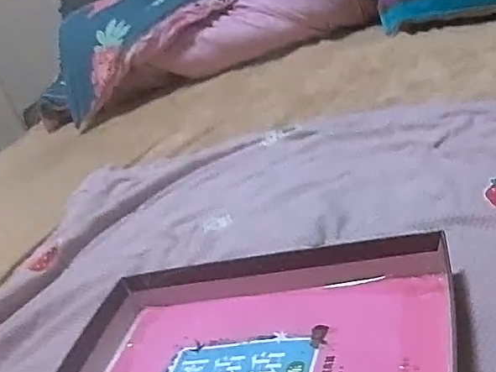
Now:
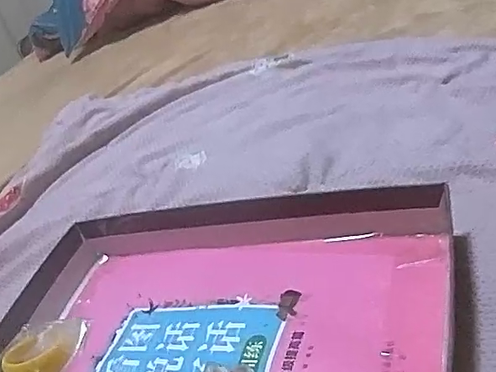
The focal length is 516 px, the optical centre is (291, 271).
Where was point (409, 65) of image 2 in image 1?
[404, 131]
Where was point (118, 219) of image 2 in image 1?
[160, 274]
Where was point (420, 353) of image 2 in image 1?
[430, 364]
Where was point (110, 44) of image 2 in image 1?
[118, 116]
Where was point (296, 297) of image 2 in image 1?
[325, 330]
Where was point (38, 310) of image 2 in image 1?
[92, 354]
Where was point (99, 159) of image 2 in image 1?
[130, 223]
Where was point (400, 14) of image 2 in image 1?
[393, 84]
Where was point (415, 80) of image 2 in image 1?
[410, 145]
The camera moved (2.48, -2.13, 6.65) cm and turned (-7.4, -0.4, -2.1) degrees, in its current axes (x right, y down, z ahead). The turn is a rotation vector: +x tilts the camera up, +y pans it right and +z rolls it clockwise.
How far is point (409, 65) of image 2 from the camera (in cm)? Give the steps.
Match in image 1: (404, 131)
Lens distortion: too large to triangulate
Depth ≈ 52.4 cm
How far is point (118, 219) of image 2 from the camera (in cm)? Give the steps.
Match in image 1: (160, 274)
Lens distortion: too large to triangulate
Depth ≈ 39.9 cm
